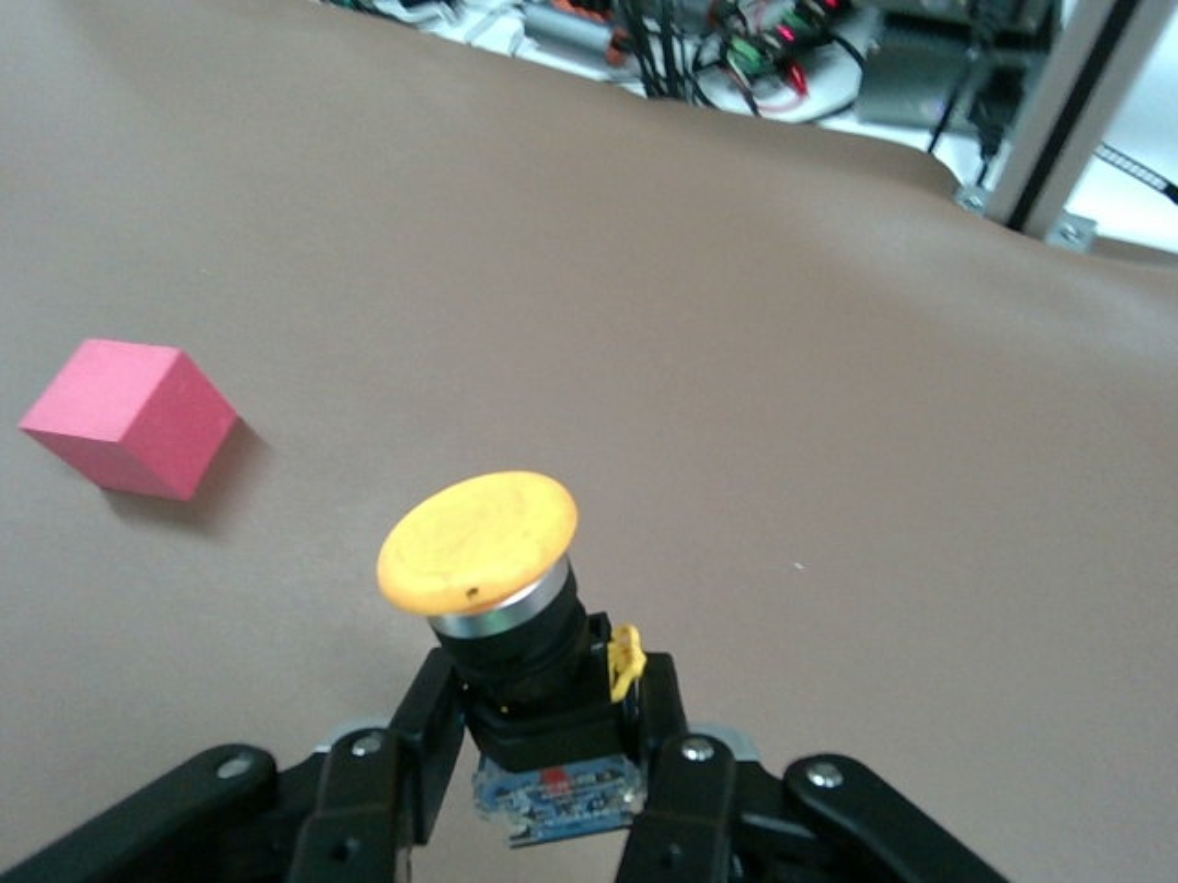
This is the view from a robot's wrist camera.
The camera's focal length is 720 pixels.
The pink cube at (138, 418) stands 60 millimetres high.
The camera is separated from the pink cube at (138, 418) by 342 millimetres.
